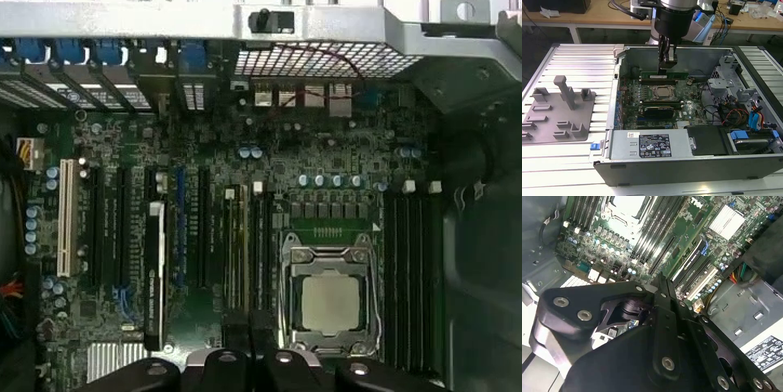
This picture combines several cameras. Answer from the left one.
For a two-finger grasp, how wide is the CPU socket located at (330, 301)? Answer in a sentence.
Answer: The real width of the CPU socket located at (330, 301) is roughly 7.4 centimetres.
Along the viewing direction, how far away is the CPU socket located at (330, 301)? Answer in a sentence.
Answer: The distance from the camera to the CPU socket located at (330, 301) is 32.1 centimetres.
